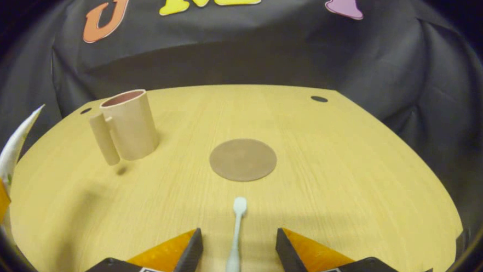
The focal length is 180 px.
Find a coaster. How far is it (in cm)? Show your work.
Position in the image: (242, 159)
Edge pixels: (209, 160), (276, 160)
Apparent size = 276 - 209 = 67 px
Physical size ≈ 9.2 cm
Depth = focal length * physical size / apparent size = 180 * 9.2 / 67 = 24.7 cm
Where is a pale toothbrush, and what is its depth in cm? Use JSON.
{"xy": [233, 260], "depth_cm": 12.0}
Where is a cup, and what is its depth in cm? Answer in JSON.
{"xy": [130, 124], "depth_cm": 20.1}
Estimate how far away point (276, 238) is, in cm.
13.9
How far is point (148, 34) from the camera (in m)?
0.42
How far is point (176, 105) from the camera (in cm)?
43.1
